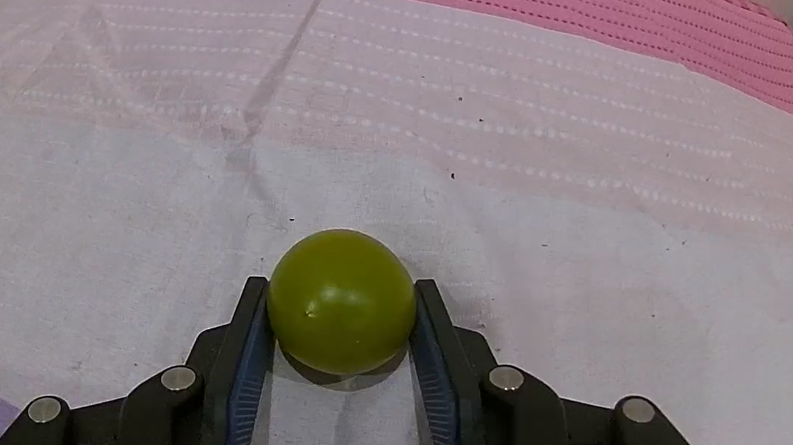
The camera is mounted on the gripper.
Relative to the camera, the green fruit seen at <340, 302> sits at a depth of 10.0 cm.
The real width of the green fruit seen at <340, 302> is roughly 3.6 cm.
